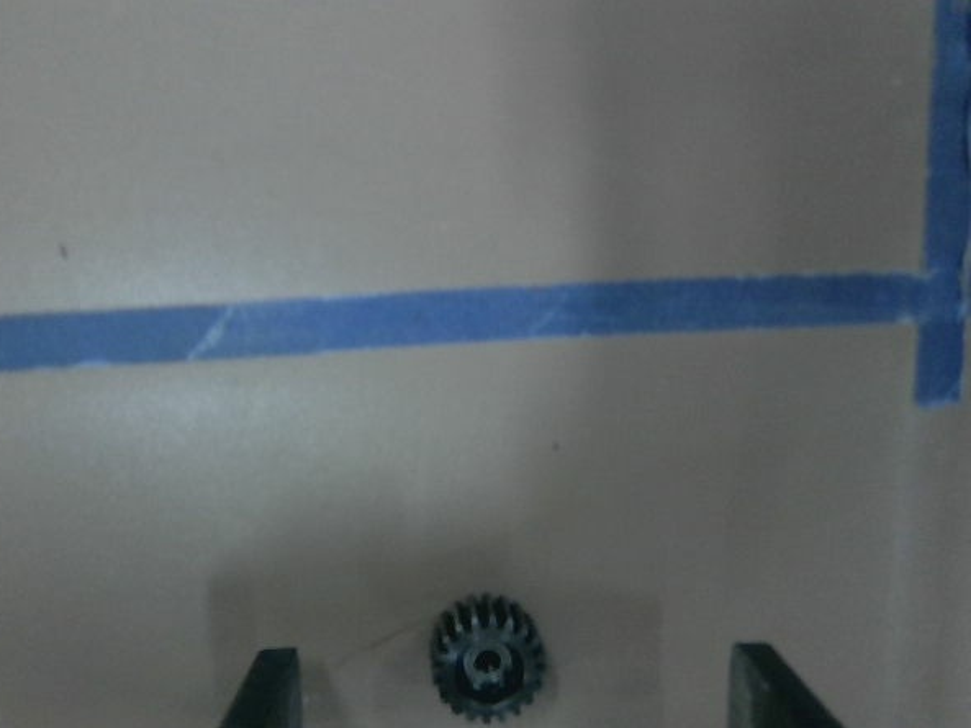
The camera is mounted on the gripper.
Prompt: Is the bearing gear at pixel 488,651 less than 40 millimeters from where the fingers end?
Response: Yes

